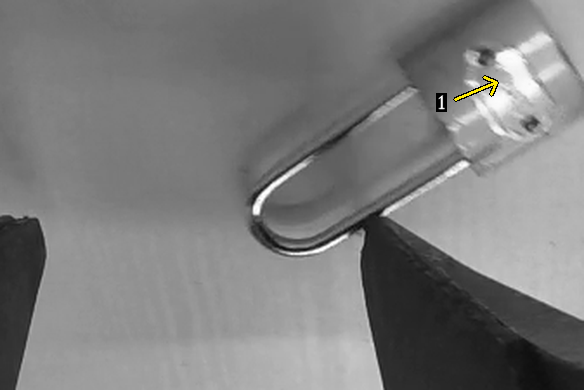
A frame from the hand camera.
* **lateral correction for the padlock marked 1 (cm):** right: 5.6
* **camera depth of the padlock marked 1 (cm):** 12.8
